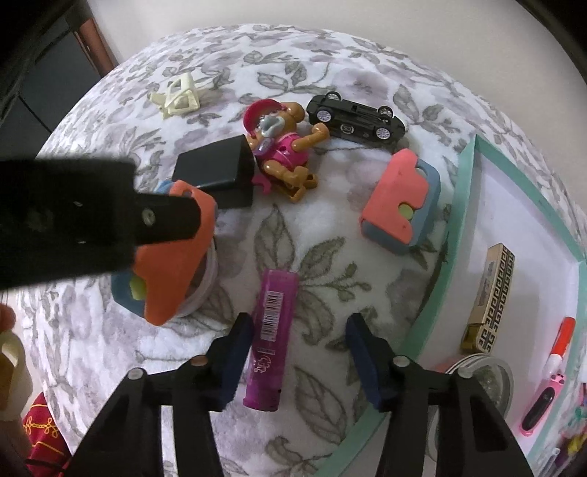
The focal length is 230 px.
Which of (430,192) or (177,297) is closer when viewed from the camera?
(177,297)

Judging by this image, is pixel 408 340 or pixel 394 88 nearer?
pixel 408 340

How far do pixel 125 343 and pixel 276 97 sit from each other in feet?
0.807

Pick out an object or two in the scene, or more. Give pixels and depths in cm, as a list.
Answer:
- purple tube (270,338): 11.2 cm

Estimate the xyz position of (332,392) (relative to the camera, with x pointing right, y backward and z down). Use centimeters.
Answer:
(2.0, -11.2, 7.6)

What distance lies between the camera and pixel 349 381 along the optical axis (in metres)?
0.113

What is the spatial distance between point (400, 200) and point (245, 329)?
0.361 ft

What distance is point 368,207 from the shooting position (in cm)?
12.3

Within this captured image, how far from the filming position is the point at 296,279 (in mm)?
123

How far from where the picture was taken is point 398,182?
0.404ft

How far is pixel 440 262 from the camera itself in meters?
0.118

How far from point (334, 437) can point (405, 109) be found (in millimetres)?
275

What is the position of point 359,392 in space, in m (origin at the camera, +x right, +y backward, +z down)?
(0.036, -0.111, 0.077)

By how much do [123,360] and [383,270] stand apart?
0.631 ft

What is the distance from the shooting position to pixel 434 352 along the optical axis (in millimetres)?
112

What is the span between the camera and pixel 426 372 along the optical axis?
71 millimetres

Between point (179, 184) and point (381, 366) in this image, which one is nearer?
point (381, 366)

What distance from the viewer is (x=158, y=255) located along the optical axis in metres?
0.089
